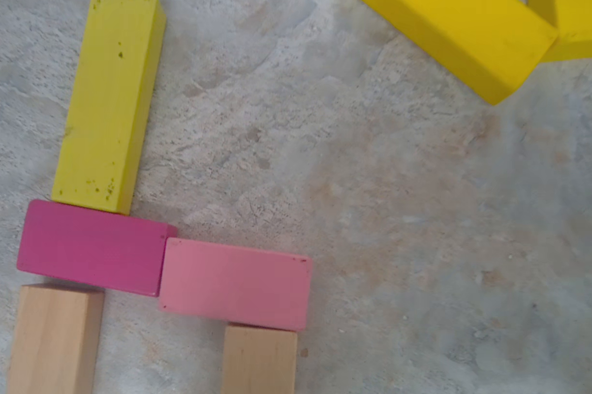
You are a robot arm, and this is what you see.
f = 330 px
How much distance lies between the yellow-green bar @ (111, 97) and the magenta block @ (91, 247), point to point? The distance is about 6.1 cm.
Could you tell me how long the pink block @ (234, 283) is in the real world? Around 6.1 cm, longest side.
